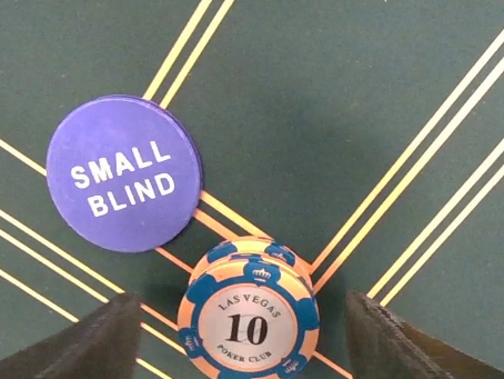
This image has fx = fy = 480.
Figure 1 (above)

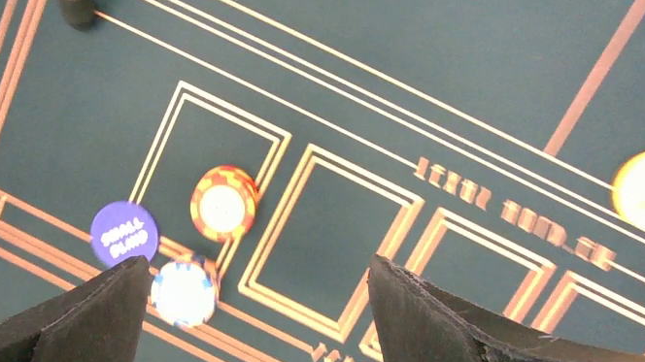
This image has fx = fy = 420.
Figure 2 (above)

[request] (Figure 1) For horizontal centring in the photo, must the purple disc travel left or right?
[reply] Right.
